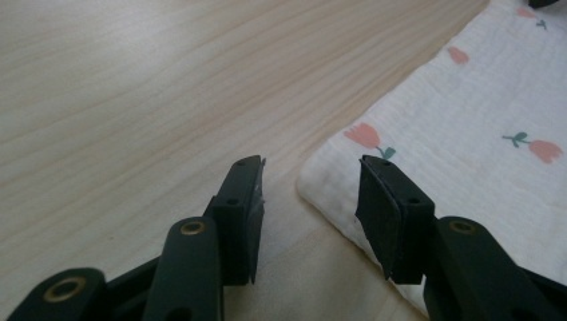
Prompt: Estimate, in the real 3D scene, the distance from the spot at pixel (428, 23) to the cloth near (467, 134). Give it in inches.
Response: 3.7 inches

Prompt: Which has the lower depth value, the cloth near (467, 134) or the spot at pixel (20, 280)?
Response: The nearer one is the spot at pixel (20, 280).

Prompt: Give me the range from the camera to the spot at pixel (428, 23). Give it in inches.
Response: Around 7.9 inches.

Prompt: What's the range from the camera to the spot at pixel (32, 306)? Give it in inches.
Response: It's about 1.9 inches away.

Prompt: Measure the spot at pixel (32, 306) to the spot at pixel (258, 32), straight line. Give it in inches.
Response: 6.2 inches or so.

